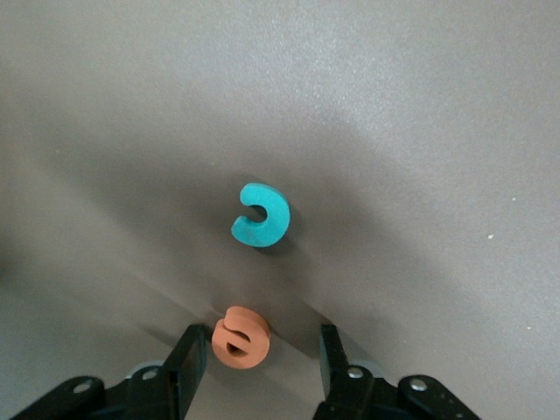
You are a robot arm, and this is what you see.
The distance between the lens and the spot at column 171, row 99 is one hundred thirty-two millimetres.
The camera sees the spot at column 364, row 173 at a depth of one hundred thirty-six millimetres.
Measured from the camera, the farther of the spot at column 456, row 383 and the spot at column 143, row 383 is the spot at column 456, row 383.
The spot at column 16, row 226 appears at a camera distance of one hundred forty-six millimetres.
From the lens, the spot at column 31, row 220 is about one hundred forty-six millimetres away.
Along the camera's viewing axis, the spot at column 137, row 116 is one hundred thirty-four millimetres out.
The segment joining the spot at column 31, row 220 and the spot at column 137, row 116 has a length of sixty-seven millimetres.
